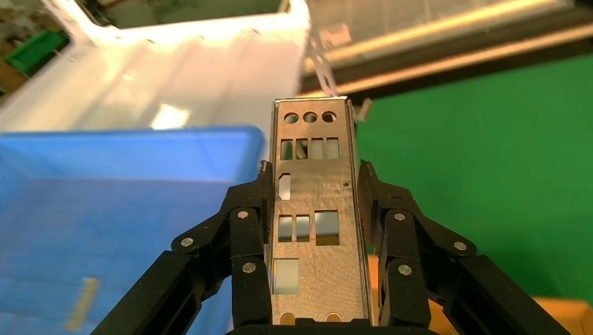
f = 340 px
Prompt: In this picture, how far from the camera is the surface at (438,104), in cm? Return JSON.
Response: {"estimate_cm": 73.7}

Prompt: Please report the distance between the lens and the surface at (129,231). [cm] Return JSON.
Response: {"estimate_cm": 34.2}

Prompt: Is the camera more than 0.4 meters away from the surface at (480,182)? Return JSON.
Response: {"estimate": true}

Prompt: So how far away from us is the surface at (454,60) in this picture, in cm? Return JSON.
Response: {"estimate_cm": 96.4}

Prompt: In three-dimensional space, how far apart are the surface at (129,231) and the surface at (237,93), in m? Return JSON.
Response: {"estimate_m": 0.249}

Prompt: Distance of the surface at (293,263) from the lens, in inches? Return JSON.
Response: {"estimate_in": 5.3}

